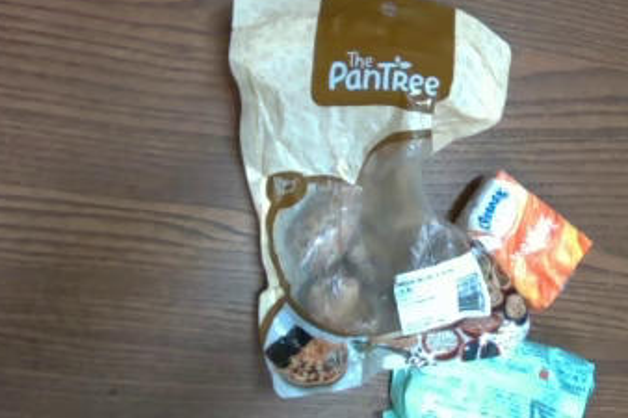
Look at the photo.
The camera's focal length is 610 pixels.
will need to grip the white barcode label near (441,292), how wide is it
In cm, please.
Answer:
3.1 cm.
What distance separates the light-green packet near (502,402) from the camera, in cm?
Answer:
34.5 cm.
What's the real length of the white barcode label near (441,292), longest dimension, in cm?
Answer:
4.7 cm.
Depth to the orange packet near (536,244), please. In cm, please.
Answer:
35.1 cm.
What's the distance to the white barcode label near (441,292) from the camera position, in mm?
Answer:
309 mm.
